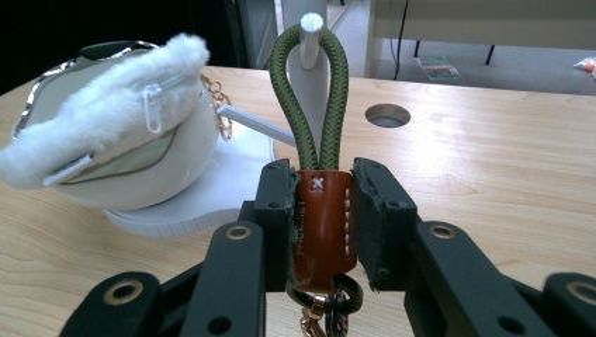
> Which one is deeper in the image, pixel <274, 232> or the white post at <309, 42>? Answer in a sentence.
The white post at <309, 42> lies farther out.
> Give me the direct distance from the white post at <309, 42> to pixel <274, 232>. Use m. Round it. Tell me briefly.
About 0.07 m, straight-line.
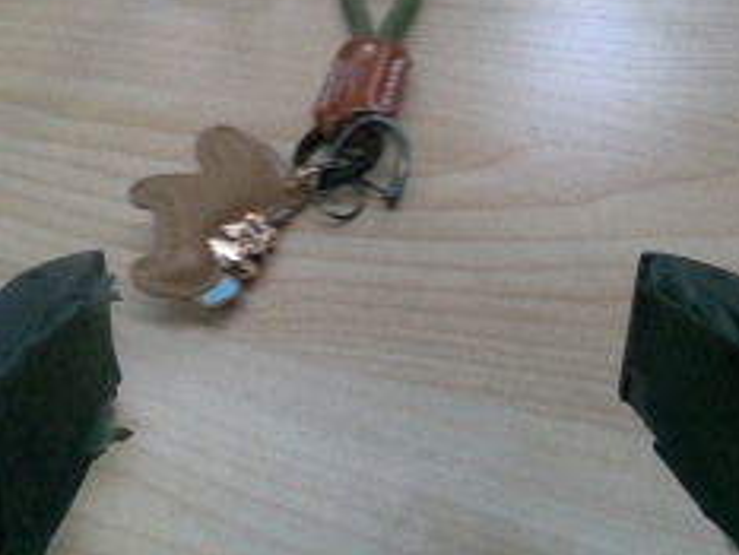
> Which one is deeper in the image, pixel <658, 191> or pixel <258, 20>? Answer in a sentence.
Pixel <258, 20> lies farther out.
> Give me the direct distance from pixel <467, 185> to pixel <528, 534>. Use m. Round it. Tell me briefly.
About 0.10 m, straight-line.
